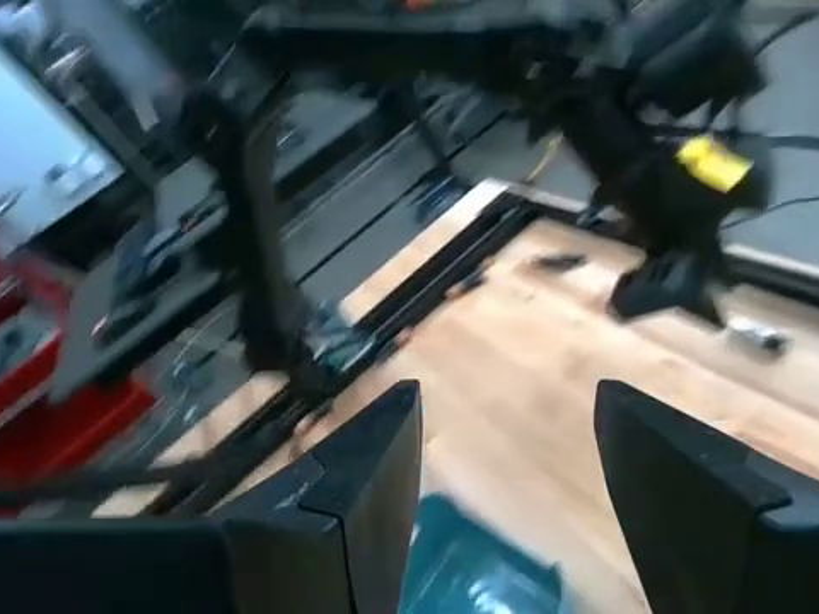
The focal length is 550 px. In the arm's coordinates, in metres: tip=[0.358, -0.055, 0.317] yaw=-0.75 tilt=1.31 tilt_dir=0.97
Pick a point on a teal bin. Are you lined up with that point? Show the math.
Teal bin: at (471, 573)
Spot straight below the gripper: below the image
Error right in the image ≈ -0.175 m
Error up in the image ≈ 0.142 m
Image right, in the arm's axes = (cos(yaw), sin(yaw)) = (cos(-0.75), sin(-0.75)) = (0.732, -0.682)
Image up, in the arm's axes = (-sin(yaw), cos(yaw)) = (0.682, 0.732)
Move = error right * image right + error up * image up = -0.175 * (0.732, -0.682) + 0.142 * (0.682, 0.732) = (-0.031, 0.223) m
Goal = tip + move = (0.358, -0.055) + (-0.031, 0.223) = (0.327, 0.168) m
Distance to move = sqrt((-0.031)^2 + 0.223^2) = 0.225 m
Lined up (within 0.02 m)? 0.225 >= 0.02, so no
